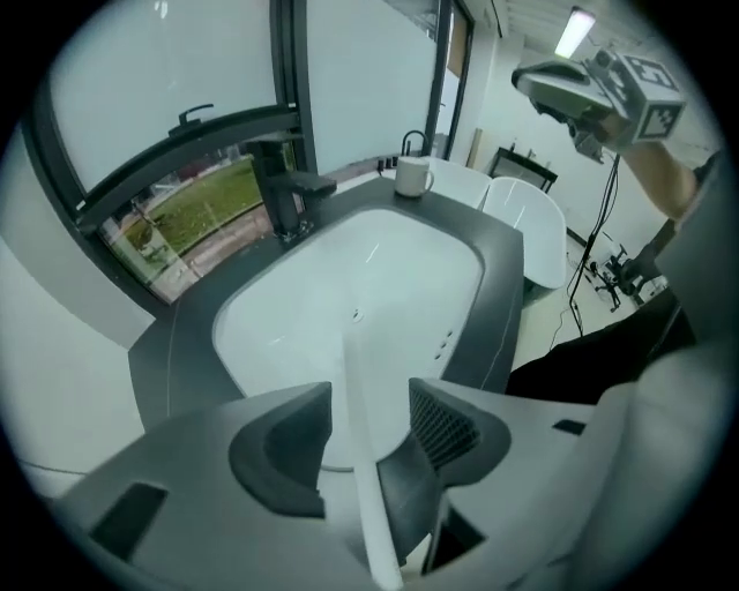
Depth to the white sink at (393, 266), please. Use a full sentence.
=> The white sink at (393, 266) has a depth from the camera of 32.7 cm.
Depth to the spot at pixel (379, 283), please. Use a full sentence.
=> The spot at pixel (379, 283) has a depth from the camera of 30.4 cm.
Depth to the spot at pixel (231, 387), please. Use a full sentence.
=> The spot at pixel (231, 387) has a depth from the camera of 18.7 cm.
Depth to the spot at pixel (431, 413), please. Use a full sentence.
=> The spot at pixel (431, 413) has a depth from the camera of 8.9 cm.
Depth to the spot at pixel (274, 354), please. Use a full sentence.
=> The spot at pixel (274, 354) has a depth from the camera of 22.5 cm.
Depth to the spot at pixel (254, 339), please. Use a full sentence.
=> The spot at pixel (254, 339) has a depth from the camera of 23.4 cm.
